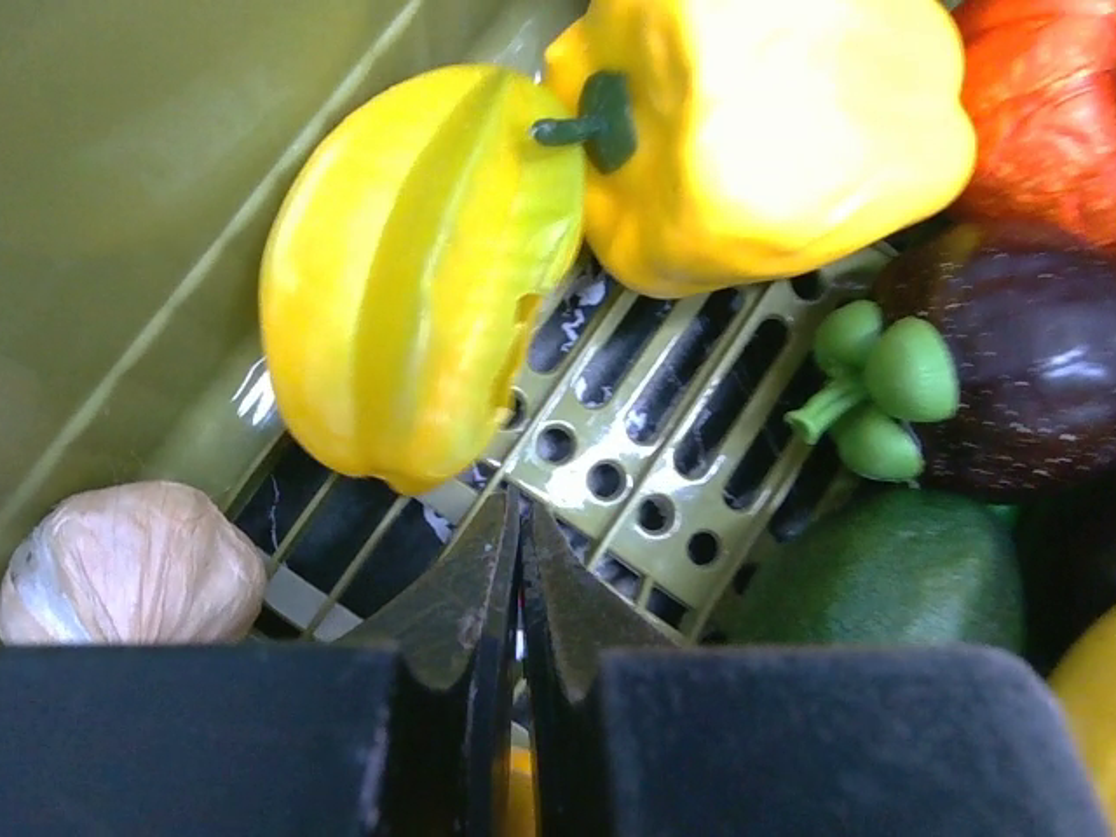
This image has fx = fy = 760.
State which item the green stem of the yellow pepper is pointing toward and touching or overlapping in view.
The pepper's stem overlaps the top of the ribbed yellow star fruit beside it.
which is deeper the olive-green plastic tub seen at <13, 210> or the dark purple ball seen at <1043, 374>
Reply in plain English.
Between the olive-green plastic tub seen at <13, 210> and the dark purple ball seen at <1043, 374>, the greater distance from the camera belongs to the dark purple ball.
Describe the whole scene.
A dark gripper reaches into an olive-green plastic container with a slotted bottom. Around the edges are what look like toy or artificial fruits and vegetables, including a yellow star fruit, a yellow pepper, a garlic bulb and a dark purple rounded item. A red-orange item and a dark green one are also partly visible on the right.
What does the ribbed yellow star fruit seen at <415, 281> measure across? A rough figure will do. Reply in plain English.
A grasp on the ribbed yellow star fruit seen at <415, 281> requires a jaw opening of about 55 mm.
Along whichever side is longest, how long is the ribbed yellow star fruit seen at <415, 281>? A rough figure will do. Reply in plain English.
Measured end to end, the ribbed yellow star fruit seen at <415, 281> is approximately 89 mm.
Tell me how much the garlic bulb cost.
Can't tell from the photo.
